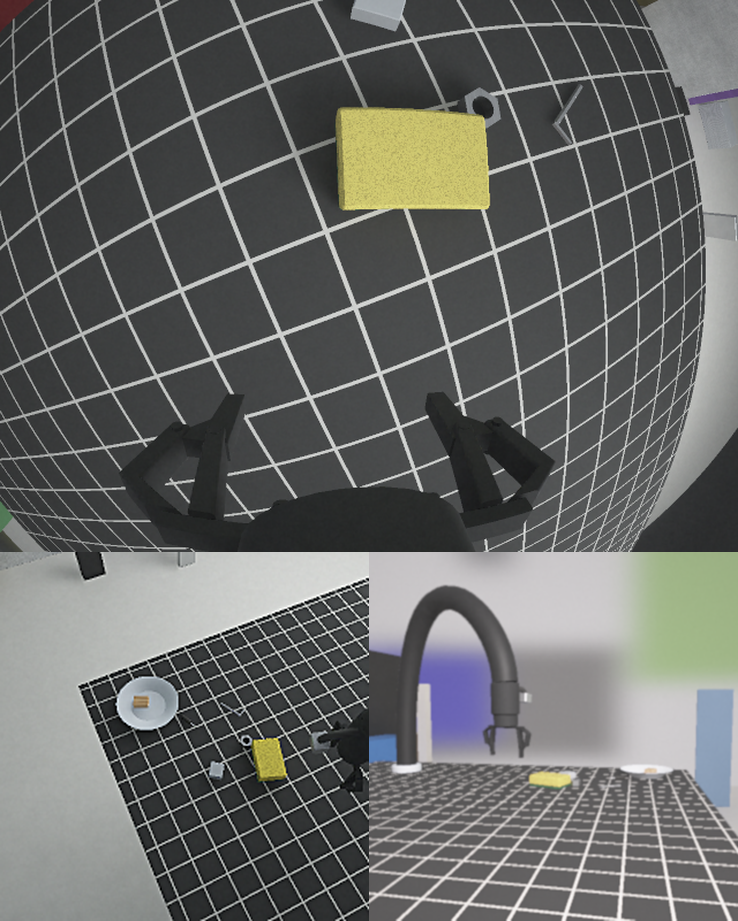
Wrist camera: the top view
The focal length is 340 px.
Aligning with the hex key at (563, 114). Lateral correction? Vertical correction? Report lengths in centimeters. Count right and up as positive. +18.3, +16.8
Camera distance of the hex key at (563, 114)? Report lengths in centimeters. 19.2
how much to nudge the hand left or right for the sponge at (411, 158)
Report lengths in centimeters. Use signs: + is right. +4.5
what's the forward distance to the sponge at (411, 158) from the fingertips along the gripper's pointing direction
Report lengths in centimeters. 6.1
What distance lies between the block at (379, 13) and the tips of the gripper? Report lengths in centimeters. 23.3
What would it take, sideways and vertically, for the arm to point at the nut at (483, 102)? Report lengths in centimeters. Count right and up as positive. +10.6, +16.2
